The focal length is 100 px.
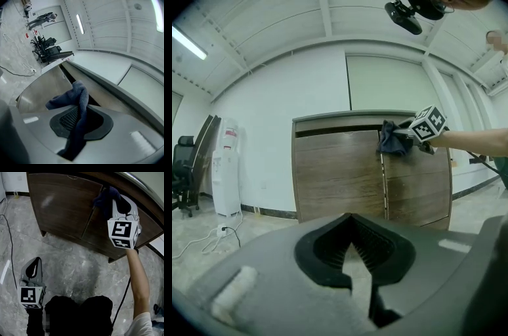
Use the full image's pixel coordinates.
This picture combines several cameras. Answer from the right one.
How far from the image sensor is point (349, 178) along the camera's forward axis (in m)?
0.384

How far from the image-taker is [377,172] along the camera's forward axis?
37.4cm

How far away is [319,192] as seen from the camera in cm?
39.5

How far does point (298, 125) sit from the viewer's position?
41.1 cm

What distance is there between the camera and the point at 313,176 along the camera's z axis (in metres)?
0.398

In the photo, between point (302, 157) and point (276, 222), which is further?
point (276, 222)

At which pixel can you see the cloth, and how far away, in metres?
(389, 139), 0.352 metres

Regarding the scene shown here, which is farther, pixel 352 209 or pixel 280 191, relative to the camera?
pixel 280 191

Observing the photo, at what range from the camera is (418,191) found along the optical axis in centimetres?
34.9

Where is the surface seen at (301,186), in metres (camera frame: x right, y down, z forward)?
(-0.161, 0.079, 0.401)

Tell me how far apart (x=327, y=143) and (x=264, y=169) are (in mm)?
1042

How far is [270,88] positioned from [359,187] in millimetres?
1814

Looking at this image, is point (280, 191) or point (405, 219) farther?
point (280, 191)

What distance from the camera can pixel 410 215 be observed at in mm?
350

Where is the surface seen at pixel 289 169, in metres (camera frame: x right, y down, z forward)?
(-0.533, 0.012, 0.986)

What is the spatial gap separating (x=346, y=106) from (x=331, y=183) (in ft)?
3.017

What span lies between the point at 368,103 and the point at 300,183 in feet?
4.162

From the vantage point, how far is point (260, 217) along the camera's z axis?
3.063 feet
